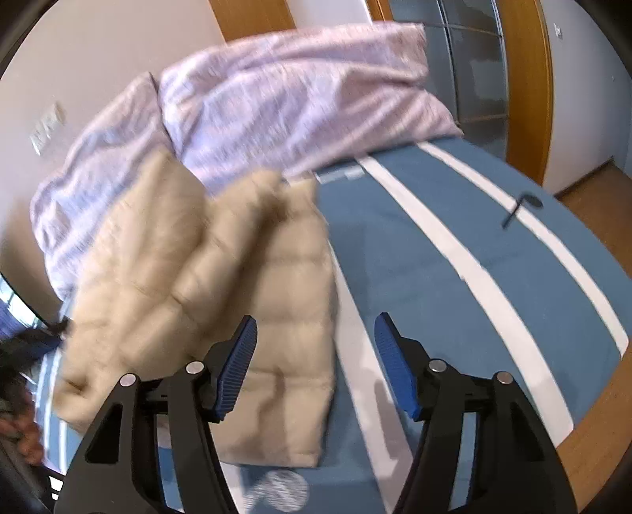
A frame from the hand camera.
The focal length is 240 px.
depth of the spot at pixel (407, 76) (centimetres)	36
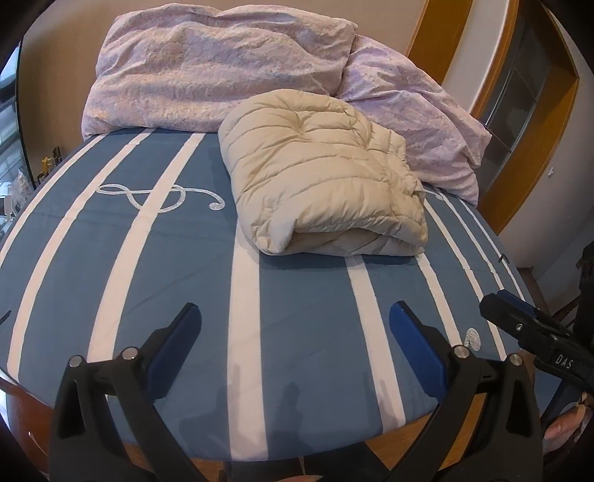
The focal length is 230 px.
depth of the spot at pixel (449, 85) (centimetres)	50
